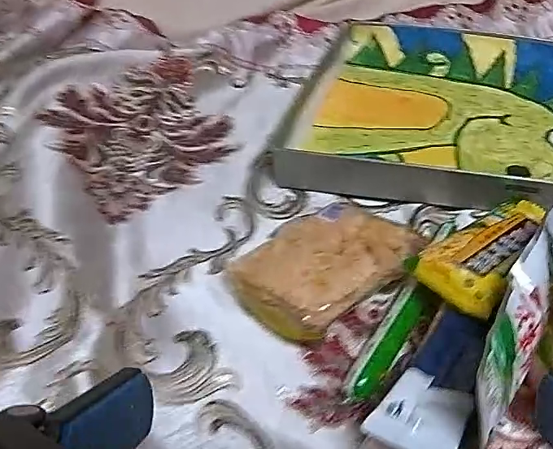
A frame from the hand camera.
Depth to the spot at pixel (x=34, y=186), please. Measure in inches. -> That's 15.6 in.
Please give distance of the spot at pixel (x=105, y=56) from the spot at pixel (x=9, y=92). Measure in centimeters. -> Close to 9.3 cm.
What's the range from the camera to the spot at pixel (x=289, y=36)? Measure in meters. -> It's roughly 0.604 m from the lens.
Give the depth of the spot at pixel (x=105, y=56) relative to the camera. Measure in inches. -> 20.2 in.
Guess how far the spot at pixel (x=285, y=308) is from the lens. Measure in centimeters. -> Somewhere near 32.6 cm.
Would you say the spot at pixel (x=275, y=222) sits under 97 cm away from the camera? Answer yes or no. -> Yes
